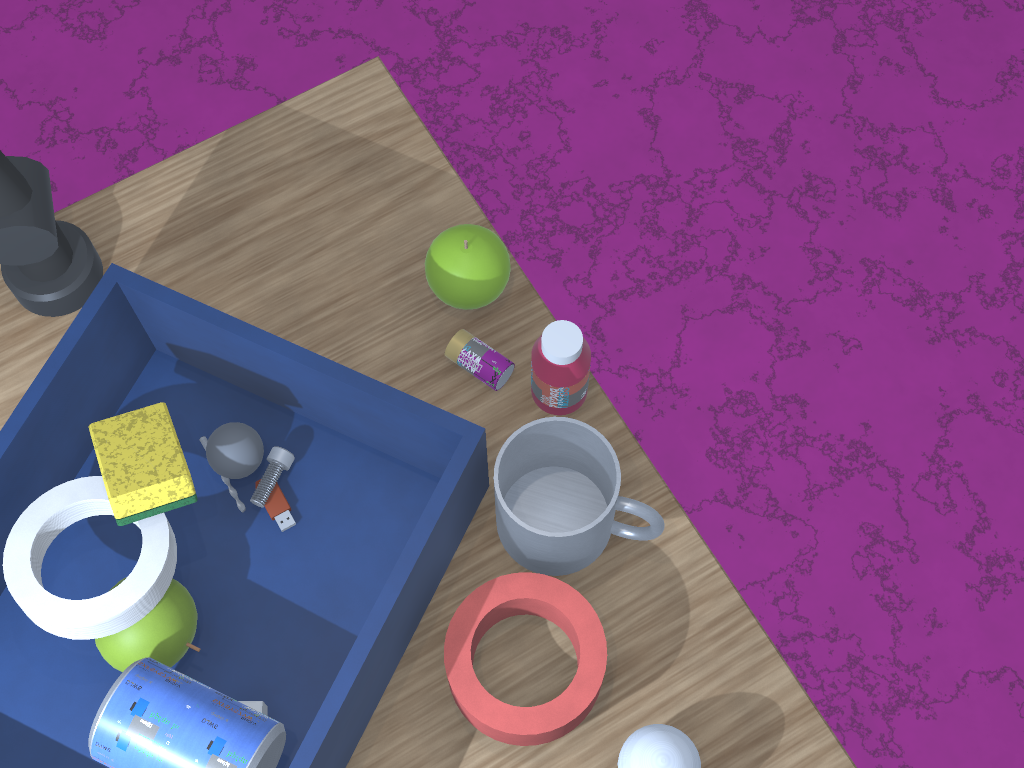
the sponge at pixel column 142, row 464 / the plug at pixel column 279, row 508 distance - 13.1 centimeters
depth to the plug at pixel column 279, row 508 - 105.0 centimeters
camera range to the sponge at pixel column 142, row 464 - 95.1 centimeters
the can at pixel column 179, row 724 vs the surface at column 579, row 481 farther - the surface at column 579, row 481
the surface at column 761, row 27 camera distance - 206.7 centimeters
